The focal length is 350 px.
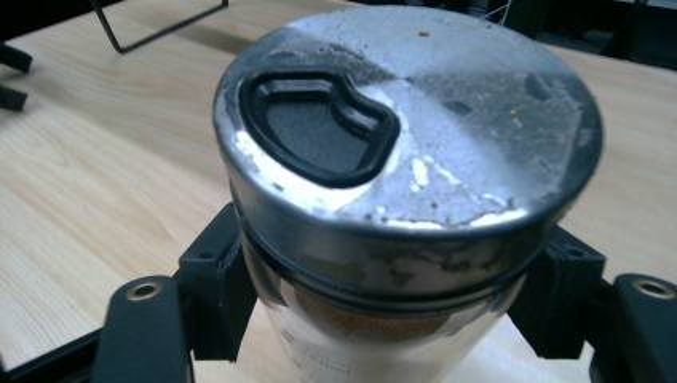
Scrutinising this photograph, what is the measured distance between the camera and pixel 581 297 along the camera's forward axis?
7.1cm

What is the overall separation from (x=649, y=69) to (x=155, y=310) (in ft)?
1.825

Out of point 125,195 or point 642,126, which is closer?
point 125,195

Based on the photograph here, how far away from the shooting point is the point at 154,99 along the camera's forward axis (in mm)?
383

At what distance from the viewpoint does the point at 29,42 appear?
48.3 cm

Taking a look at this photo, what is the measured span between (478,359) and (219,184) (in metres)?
0.229

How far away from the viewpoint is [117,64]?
17.24 inches

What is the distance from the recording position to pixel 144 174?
11.91 inches

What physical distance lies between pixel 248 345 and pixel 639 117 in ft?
1.371

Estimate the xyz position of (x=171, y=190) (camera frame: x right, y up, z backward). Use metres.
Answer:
(-0.139, 0.001, -0.290)

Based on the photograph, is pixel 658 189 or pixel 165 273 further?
pixel 658 189

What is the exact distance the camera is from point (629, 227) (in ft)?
0.842

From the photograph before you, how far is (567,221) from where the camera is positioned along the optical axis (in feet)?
0.857

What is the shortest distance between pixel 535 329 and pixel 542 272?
0.014 m

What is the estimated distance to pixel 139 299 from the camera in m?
0.061

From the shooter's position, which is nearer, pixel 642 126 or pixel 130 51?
pixel 642 126

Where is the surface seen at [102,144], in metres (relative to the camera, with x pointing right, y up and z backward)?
(-0.226, 0.045, -0.332)

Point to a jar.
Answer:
(399, 184)
